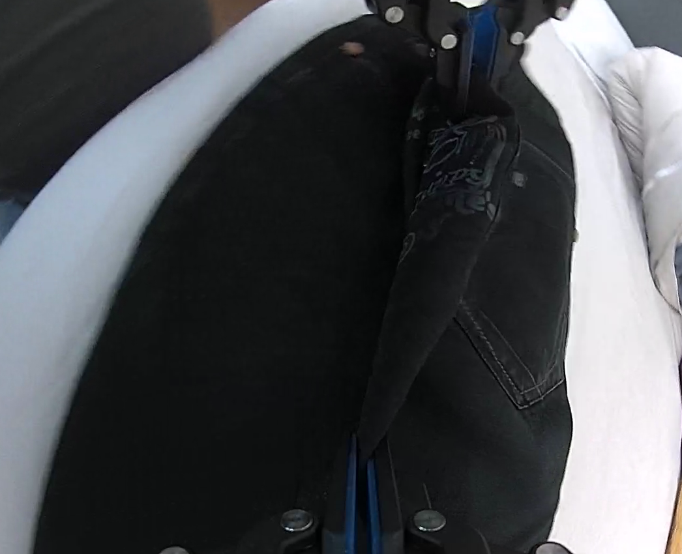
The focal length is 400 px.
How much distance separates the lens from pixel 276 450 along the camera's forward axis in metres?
0.124

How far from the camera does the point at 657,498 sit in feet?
1.493

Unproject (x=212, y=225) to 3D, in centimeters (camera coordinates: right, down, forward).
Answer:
(-4.5, -1.9, 13.8)

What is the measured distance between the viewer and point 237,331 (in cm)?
13.2

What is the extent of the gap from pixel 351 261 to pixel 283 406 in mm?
63

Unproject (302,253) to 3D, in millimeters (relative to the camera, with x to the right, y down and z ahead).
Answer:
(-15, -9, 152)

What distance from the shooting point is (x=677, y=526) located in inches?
22.21

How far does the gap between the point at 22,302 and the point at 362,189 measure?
0.140m

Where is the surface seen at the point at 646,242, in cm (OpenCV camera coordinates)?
(54.8, -8.5, 57.3)

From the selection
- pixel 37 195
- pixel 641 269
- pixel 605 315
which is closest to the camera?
pixel 37 195

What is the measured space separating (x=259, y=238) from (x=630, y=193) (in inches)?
27.77

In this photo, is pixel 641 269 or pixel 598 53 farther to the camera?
pixel 598 53

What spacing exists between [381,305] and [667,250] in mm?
677

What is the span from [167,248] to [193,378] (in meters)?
0.045

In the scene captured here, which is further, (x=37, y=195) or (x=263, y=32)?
(x=263, y=32)

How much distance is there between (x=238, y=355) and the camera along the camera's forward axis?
0.129 m

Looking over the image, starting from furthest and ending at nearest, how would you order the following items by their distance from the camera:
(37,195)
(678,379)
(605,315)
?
(678,379) → (605,315) → (37,195)

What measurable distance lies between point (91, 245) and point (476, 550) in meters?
0.141

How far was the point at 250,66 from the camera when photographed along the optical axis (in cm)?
17.3

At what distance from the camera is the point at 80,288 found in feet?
0.371

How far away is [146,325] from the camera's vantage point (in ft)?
0.389

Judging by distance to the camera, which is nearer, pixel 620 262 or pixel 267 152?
pixel 267 152

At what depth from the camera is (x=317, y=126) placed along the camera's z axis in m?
0.170
